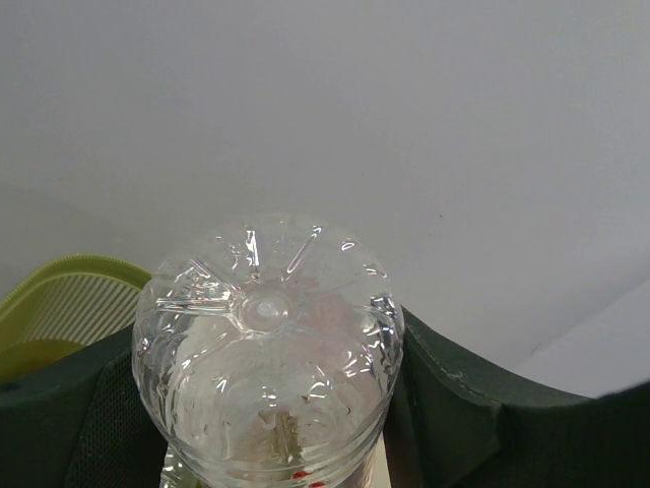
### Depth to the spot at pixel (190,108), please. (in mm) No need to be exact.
353 millimeters

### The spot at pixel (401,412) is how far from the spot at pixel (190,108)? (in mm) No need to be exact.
317 millimeters

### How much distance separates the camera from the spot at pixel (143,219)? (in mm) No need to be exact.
409 millimeters

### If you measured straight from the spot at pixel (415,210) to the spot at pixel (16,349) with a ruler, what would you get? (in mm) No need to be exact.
425 millimeters

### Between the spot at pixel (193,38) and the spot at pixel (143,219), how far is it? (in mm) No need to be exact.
174 millimeters

